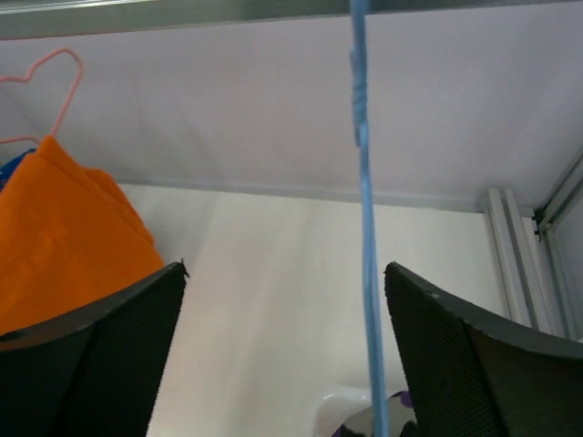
**Question:** In the left-right direction, how far is the cloth located at (76, 243) from the fingers?
**Answer:** left 0.240 m

**Question:** What is the projected distance from the fingertips to the cloth located at (76, 243) along the approach direction?
**Answer:** 0.159 m

